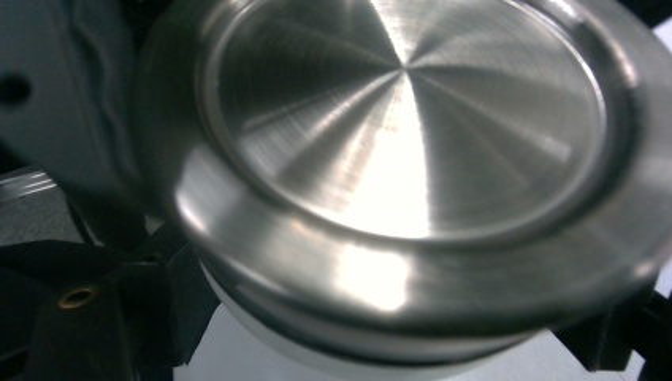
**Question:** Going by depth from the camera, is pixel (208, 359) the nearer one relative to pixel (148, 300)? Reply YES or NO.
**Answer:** NO

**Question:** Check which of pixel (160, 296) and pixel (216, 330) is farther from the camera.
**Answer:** Pixel (216, 330), I'd say.

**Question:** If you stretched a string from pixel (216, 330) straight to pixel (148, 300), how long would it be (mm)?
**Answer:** 130 mm

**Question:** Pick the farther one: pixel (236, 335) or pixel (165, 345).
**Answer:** I'd go with pixel (236, 335).

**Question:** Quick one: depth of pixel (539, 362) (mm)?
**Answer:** Maybe 164 mm.

